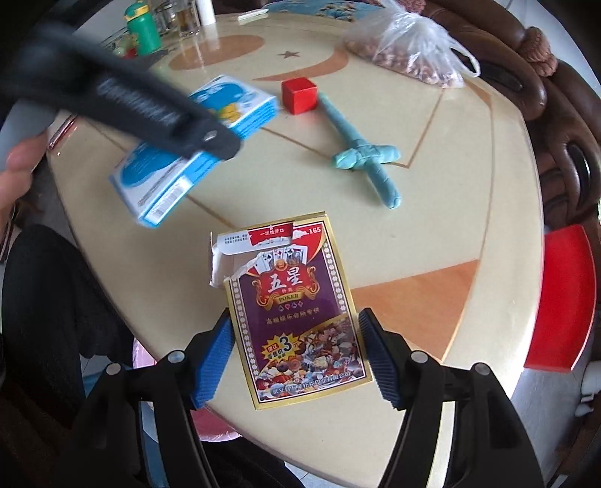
Query: If a hand at the photo's centre reaches for the medicine box seen at x=180, y=165, does it go left or right?
Result: left
Query: If you cut the picture in two and binned the half without the part of the medicine box seen at x=180, y=165, which half, left or right, did you bin?
Result: right
